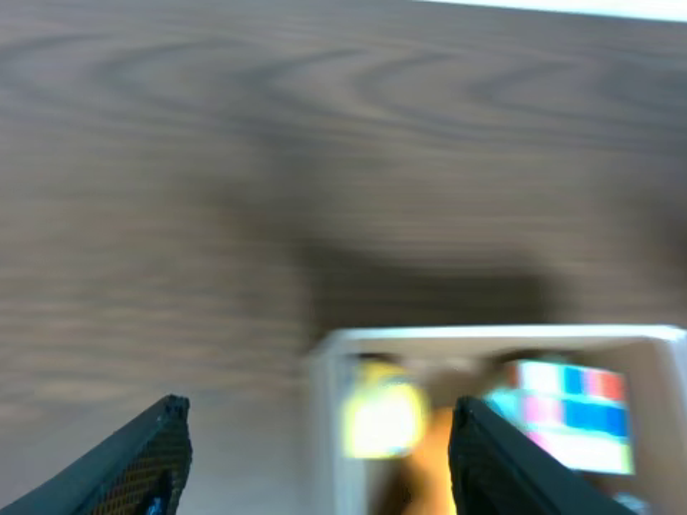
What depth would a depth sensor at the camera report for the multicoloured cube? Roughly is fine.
It's about 26 centimeters away.
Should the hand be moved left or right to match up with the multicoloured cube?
Right for the multicoloured cube.
